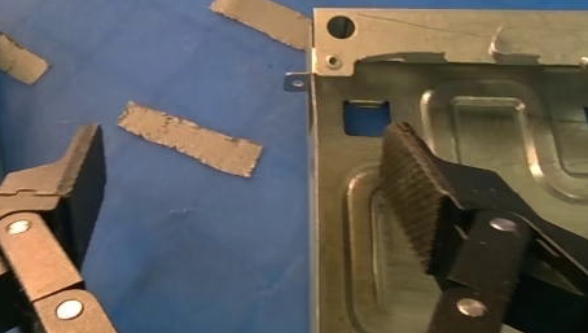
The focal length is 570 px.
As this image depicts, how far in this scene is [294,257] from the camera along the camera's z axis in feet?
0.671

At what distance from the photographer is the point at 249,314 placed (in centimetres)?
19.7

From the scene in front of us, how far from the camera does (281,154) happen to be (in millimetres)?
220

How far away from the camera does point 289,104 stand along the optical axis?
22.9 cm

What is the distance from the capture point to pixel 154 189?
0.695 feet

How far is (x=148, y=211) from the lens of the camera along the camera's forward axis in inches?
8.21

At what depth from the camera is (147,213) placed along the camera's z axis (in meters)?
0.208

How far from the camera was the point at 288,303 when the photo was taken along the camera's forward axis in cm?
19.8

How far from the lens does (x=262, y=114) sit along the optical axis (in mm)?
227
